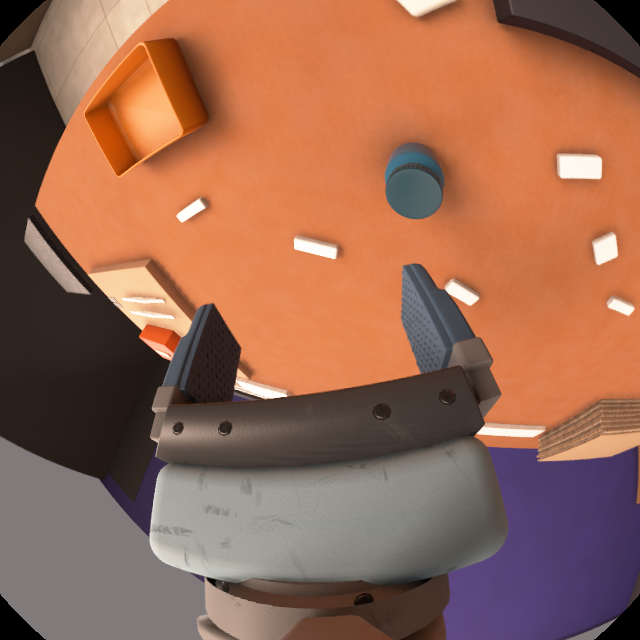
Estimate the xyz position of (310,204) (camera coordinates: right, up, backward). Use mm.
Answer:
(-10, 126, -257)

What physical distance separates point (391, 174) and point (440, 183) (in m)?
0.035

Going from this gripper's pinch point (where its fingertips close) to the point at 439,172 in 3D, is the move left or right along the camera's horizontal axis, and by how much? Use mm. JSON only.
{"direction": "right", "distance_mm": 92}

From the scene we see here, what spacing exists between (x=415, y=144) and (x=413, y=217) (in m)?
0.068

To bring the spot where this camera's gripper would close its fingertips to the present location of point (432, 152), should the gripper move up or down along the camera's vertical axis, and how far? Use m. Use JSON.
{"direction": "up", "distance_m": 0.130}

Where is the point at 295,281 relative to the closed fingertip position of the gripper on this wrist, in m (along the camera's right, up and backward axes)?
(-0.032, 0.053, -0.243)

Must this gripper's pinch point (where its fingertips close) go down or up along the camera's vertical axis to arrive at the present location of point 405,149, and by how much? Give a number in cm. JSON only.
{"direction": "up", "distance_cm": 12.7}

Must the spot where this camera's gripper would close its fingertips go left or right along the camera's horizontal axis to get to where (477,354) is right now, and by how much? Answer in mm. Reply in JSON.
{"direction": "right", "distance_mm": 55}

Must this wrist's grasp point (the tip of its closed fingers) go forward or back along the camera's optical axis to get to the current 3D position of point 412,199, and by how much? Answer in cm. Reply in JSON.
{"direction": "forward", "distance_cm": 2.4}

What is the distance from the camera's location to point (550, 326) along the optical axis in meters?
0.262

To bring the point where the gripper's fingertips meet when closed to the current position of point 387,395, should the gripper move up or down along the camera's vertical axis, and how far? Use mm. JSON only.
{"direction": "down", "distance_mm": 24}

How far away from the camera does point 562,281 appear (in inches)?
8.02

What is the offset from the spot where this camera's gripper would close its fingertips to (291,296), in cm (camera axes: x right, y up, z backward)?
(-4.2, 3.4, -27.8)

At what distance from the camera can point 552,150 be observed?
114mm

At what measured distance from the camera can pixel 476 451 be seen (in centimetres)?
4.6

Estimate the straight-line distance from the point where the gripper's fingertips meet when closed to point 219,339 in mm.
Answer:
50

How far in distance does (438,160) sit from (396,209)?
0.061 meters

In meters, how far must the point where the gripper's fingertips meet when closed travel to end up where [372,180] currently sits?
0.161

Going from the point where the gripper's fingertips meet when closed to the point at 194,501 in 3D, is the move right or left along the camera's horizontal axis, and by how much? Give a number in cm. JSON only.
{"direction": "left", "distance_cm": 2.8}

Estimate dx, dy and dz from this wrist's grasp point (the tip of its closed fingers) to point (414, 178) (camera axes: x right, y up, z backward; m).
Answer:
(0.067, 0.089, -0.011)
